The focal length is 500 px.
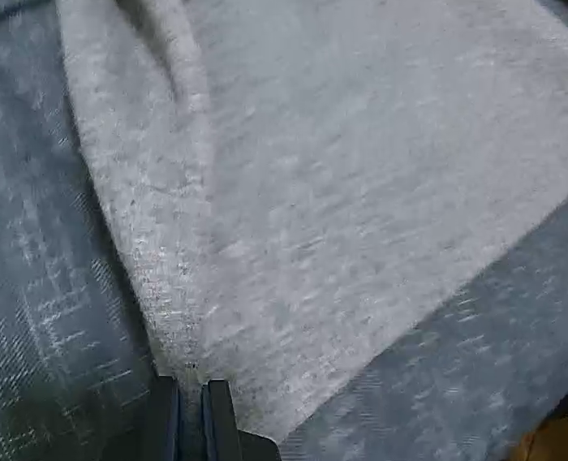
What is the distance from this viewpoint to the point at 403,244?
0.224 metres

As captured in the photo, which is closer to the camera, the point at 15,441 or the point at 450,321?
the point at 15,441

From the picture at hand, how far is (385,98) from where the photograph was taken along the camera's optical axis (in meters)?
0.255

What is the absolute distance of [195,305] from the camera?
155mm

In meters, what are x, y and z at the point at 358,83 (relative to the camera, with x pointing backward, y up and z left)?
(-0.251, 0.076, -0.040)

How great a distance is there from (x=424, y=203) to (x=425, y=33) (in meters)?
0.132

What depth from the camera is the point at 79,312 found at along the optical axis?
0.499 ft

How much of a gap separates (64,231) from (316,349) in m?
0.100

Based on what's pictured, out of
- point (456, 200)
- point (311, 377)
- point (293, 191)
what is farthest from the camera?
point (456, 200)

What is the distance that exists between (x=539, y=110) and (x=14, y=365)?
35.6cm

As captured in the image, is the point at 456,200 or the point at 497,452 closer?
the point at 497,452

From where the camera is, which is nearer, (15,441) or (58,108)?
(15,441)

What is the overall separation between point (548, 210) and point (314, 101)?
0.591 feet

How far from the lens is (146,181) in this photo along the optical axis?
0.163m

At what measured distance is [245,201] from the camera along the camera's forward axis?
7.56 inches

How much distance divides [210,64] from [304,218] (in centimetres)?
8.1

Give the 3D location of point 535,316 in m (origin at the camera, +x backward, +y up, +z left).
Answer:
(-0.261, -0.046, -0.147)

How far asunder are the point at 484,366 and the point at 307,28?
0.635 feet

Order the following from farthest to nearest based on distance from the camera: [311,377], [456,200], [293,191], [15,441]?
[456,200] → [293,191] → [311,377] → [15,441]

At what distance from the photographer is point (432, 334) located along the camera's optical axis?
22.0 centimetres

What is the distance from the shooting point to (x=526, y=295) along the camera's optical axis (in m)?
0.263

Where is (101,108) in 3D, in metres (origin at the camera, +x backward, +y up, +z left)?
(-0.168, 0.045, 0.065)

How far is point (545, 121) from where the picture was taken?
1.064 feet
